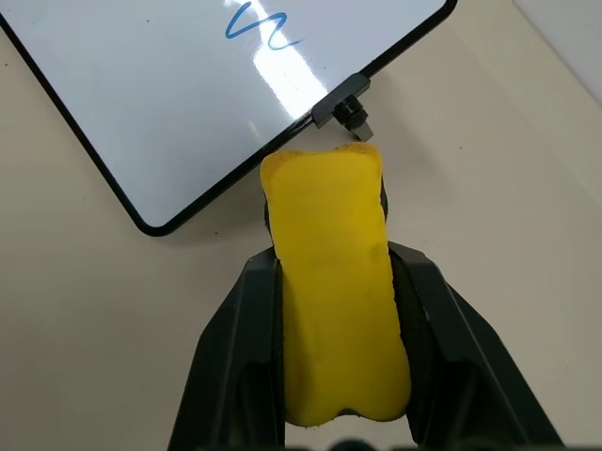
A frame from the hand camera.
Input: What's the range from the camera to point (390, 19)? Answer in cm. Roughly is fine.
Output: 19 cm
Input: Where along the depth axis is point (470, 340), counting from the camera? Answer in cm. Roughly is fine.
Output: 6 cm
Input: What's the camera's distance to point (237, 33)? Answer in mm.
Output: 198 mm
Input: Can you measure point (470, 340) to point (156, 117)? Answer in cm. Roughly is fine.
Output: 19 cm
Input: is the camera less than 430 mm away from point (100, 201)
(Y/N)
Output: Y
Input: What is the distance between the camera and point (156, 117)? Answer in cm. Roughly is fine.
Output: 20 cm
